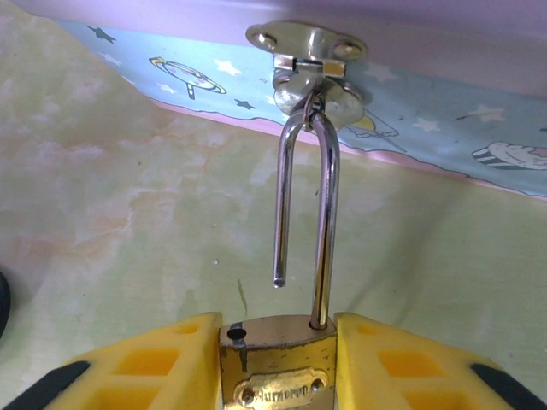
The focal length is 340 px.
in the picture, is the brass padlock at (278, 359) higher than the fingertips no
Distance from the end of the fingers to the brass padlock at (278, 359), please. 0.021 meters
